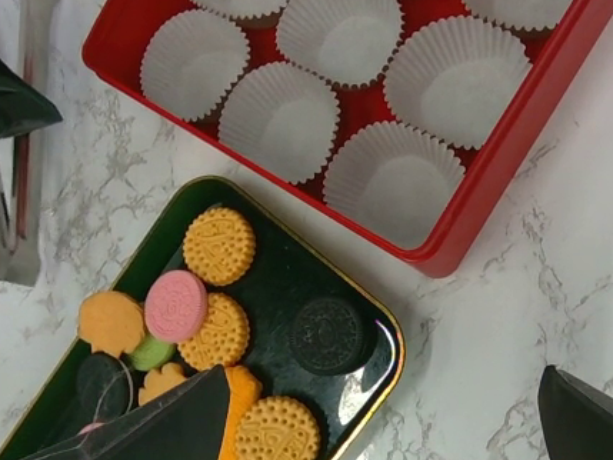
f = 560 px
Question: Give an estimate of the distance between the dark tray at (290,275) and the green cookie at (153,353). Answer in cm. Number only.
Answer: 10.2

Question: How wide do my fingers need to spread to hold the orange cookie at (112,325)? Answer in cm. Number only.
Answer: 4.0

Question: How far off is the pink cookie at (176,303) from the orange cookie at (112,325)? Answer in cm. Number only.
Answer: 4.4

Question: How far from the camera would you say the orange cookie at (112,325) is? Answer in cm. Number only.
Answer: 34.0

